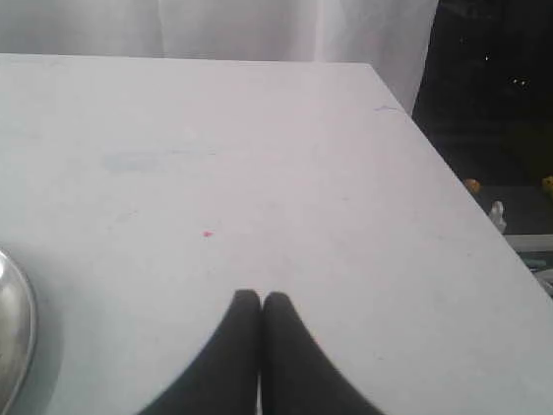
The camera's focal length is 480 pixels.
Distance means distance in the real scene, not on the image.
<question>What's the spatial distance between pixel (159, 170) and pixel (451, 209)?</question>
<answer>26.3 cm</answer>
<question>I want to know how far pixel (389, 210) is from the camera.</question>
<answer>41.4 cm</answer>
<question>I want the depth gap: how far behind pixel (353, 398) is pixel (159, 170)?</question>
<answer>38.7 cm</answer>
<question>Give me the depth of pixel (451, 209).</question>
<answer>41.8 cm</answer>
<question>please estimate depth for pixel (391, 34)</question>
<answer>80.1 cm</answer>
